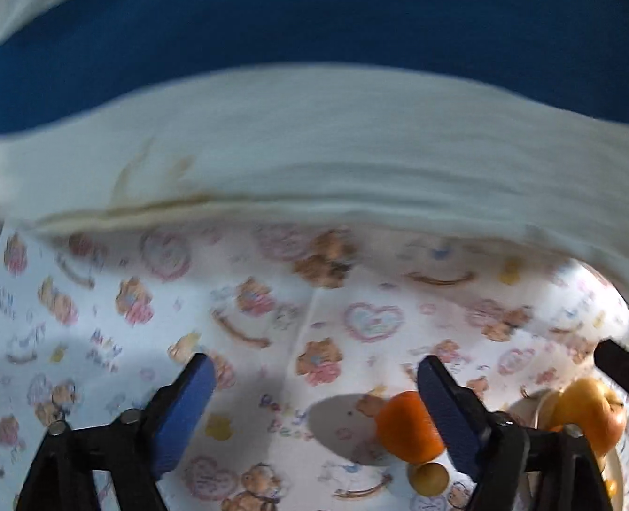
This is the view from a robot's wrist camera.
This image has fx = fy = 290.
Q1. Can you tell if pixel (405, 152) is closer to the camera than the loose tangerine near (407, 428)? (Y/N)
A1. Y

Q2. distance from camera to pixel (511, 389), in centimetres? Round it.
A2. 19 centimetres

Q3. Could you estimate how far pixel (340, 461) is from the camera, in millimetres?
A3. 136 millimetres

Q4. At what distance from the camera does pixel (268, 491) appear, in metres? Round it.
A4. 0.11 metres

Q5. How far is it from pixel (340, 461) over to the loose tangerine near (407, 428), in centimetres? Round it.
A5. 5 centimetres

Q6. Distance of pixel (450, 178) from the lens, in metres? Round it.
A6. 0.07 metres

